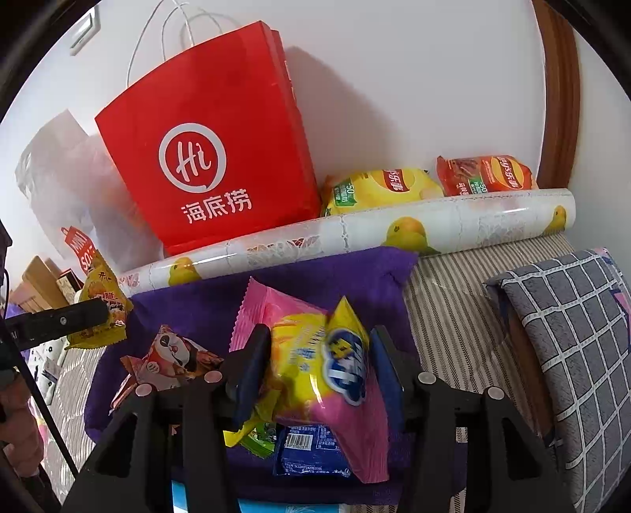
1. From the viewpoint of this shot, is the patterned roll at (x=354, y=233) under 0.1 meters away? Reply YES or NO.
NO
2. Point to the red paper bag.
(x=213, y=149)
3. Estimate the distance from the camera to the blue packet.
0.130 meters
